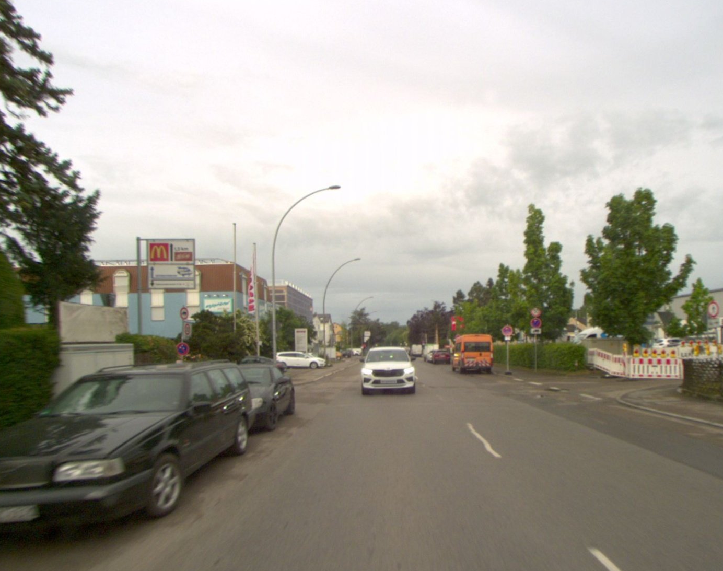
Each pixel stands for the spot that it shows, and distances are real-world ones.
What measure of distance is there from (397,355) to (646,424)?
34.0ft

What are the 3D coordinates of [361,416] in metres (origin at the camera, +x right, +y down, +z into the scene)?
(0.03, 3.27, 11.53)

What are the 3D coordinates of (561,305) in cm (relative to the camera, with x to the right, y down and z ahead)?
(1327, 140, 3077)

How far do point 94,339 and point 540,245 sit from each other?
85.0ft

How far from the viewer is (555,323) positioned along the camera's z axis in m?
30.2

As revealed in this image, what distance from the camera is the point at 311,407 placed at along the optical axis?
13730 mm

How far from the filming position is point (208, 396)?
6204 millimetres

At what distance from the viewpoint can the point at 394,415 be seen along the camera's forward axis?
11.5 metres

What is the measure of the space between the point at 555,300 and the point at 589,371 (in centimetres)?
580

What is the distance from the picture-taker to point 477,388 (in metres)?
18.5

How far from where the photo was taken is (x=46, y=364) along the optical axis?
314 inches

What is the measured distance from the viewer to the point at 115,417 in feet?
20.1

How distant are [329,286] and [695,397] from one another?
34358mm

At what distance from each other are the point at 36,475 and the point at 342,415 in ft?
28.5

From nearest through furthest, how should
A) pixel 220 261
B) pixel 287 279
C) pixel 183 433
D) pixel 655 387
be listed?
1. pixel 183 433
2. pixel 655 387
3. pixel 220 261
4. pixel 287 279

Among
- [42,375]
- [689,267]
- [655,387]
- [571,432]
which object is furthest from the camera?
[689,267]

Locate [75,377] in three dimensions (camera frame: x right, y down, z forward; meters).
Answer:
(-4.94, 1.64, 8.40)

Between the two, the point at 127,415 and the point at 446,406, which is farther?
the point at 446,406

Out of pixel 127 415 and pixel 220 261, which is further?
pixel 220 261

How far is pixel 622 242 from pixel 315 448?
21.8m

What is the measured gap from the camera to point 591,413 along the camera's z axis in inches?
444

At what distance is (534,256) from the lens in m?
29.5

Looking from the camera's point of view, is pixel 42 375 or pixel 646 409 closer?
pixel 42 375
